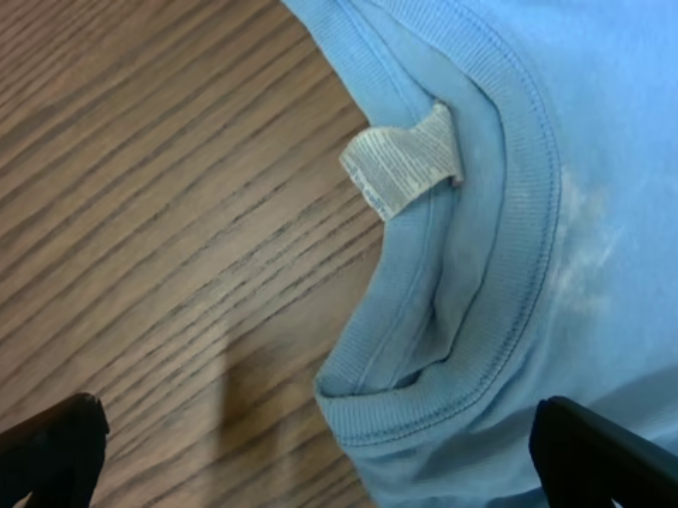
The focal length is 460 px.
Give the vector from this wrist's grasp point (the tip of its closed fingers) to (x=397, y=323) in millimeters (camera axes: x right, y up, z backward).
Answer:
(23, 12, -51)

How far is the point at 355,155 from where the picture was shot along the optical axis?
0.15 m

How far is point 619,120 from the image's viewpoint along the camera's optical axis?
0.15 meters

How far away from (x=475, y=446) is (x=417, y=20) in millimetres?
138

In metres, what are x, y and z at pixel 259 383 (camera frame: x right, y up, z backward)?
(-0.027, -0.043, -0.152)

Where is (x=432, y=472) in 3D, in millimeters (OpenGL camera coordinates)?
(29, -69, -145)

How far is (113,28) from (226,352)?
4.86 inches

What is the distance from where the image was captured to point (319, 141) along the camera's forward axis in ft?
0.51

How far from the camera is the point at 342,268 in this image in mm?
152

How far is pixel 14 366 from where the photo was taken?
15.7cm

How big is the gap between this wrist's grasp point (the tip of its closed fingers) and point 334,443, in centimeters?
6.1

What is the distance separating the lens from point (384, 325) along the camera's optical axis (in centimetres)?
14.6

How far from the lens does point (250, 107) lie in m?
0.16

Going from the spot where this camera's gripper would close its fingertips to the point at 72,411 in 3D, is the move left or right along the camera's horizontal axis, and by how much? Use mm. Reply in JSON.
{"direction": "left", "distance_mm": 44}

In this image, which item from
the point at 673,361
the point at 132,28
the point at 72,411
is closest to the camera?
the point at 72,411

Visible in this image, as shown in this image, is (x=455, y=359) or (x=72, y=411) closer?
(x=72, y=411)

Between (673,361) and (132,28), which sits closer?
(673,361)

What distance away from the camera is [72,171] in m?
0.16

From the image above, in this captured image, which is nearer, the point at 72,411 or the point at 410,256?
the point at 72,411

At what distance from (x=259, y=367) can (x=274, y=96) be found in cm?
9.2

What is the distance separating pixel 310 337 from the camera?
0.15 m

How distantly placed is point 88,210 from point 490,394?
149mm

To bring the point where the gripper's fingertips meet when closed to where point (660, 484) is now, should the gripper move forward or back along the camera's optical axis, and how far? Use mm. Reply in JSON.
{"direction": "back", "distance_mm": 31}

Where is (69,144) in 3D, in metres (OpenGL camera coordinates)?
(-0.097, 0.040, -0.160)

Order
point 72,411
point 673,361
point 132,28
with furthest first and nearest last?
point 132,28
point 673,361
point 72,411

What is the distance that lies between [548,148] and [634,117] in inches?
1.15

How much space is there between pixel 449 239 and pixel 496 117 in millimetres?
41
